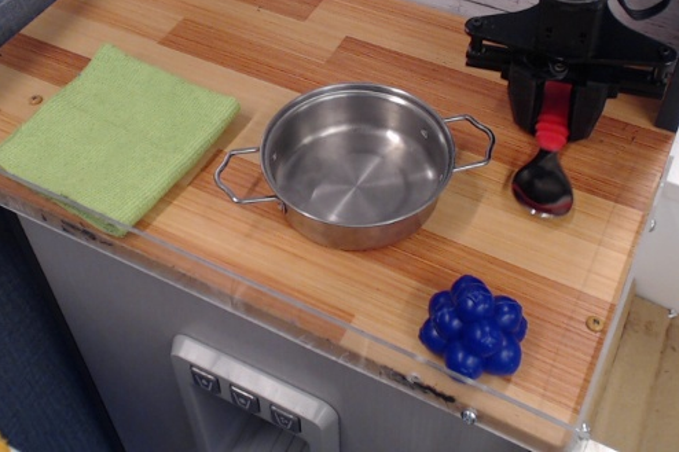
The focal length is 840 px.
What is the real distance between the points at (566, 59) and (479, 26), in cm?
4.9
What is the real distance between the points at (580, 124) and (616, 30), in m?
0.05
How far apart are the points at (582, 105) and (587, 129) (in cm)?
2.0
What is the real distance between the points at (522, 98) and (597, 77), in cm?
4.0
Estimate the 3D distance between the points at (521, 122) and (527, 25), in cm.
5.9
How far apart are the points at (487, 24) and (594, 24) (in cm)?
6.0
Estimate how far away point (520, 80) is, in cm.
43.6
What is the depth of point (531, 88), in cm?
43.8
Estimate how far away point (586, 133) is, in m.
0.45
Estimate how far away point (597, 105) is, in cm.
43.0
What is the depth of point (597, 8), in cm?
38.7
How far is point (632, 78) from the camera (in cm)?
42.5
